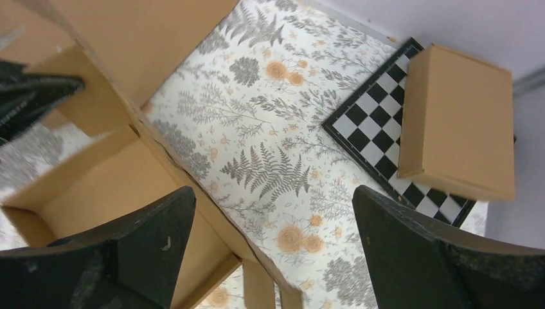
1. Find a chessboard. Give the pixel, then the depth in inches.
(x=369, y=138), 20.5 inches
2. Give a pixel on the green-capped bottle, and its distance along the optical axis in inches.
There isn't a green-capped bottle in this view.
